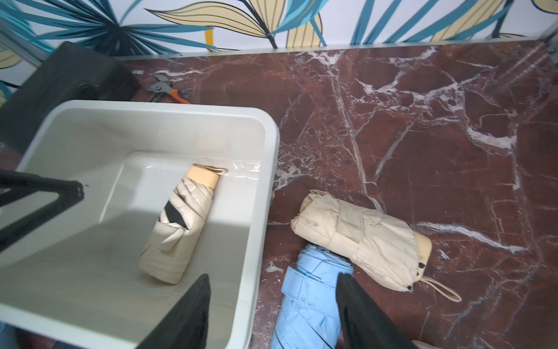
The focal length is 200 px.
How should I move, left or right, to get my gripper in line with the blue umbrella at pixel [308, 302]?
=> Right
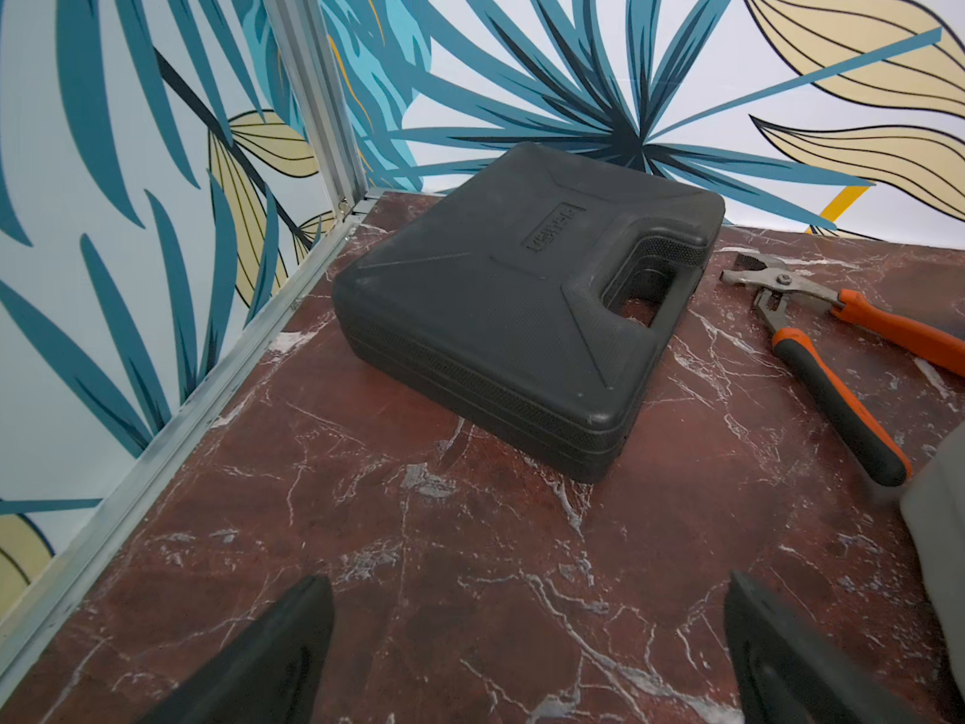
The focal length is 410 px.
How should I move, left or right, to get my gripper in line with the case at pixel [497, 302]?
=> Left
